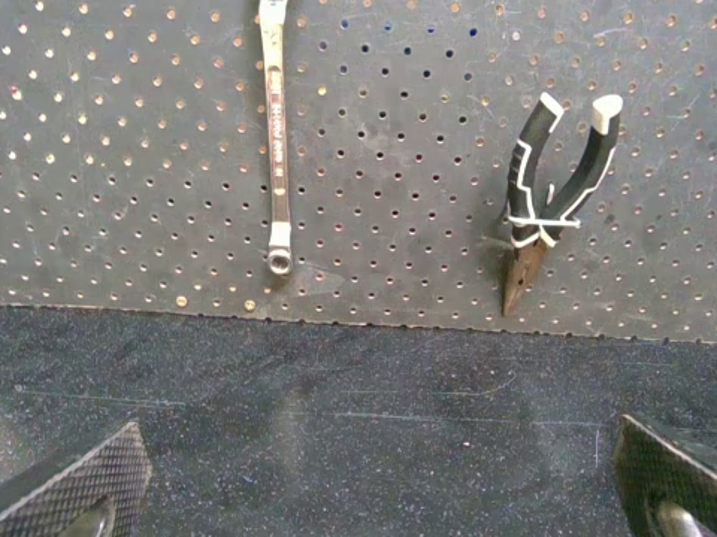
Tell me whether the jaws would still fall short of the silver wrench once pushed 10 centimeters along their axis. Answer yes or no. yes
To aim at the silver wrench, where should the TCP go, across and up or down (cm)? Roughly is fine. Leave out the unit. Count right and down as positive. -6, -8
